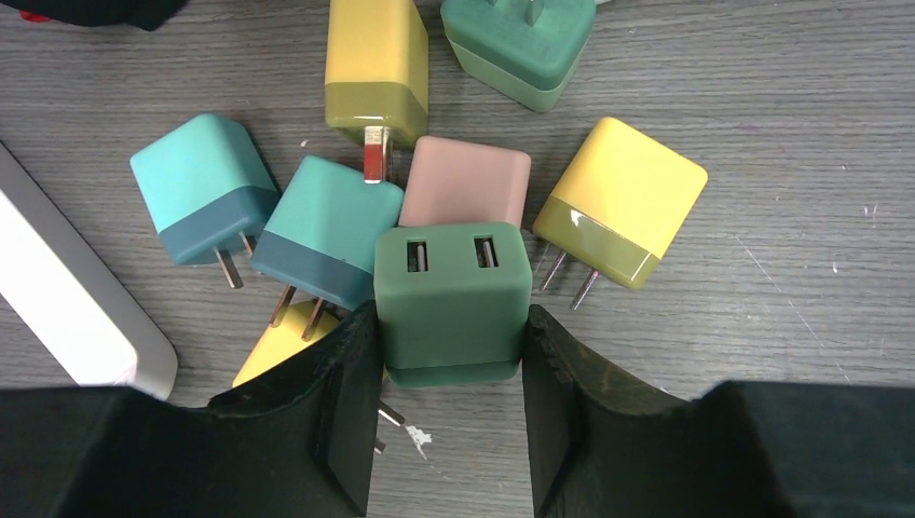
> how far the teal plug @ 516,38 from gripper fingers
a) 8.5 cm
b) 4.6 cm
a)
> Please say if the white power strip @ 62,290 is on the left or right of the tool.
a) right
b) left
b)
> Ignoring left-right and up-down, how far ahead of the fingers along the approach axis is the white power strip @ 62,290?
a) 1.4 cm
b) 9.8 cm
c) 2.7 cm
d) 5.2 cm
c)
